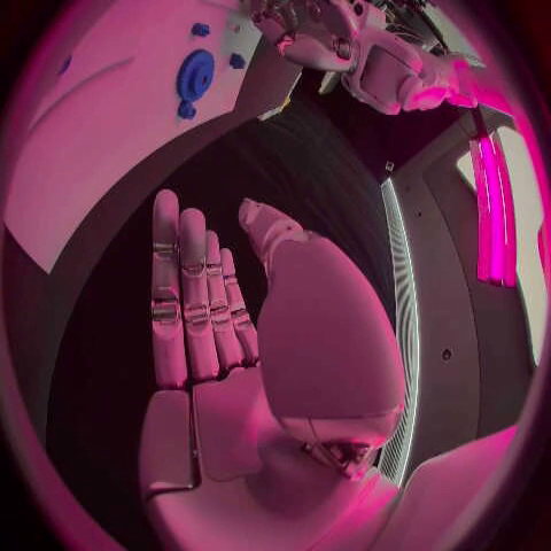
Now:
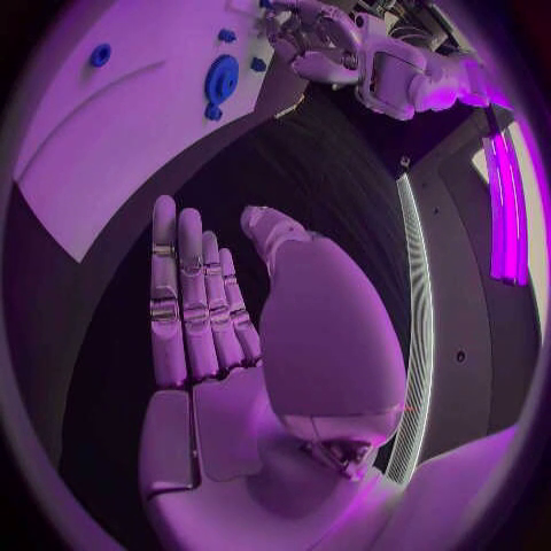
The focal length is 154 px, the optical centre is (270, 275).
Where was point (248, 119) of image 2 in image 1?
[227, 119]
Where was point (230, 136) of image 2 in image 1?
[207, 136]
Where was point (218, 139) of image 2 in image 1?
[194, 139]
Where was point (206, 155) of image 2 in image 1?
[181, 156]
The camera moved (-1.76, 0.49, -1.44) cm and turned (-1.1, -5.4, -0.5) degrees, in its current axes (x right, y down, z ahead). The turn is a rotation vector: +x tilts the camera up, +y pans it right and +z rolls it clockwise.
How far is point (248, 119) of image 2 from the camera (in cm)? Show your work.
Same point in image 1: (227, 119)
Lens distortion: too large to triangulate
Depth by eye ≈ 30.6 cm
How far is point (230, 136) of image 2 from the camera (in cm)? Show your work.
Same point in image 1: (207, 136)
Lens distortion: too large to triangulate
Depth by eye ≈ 28.8 cm
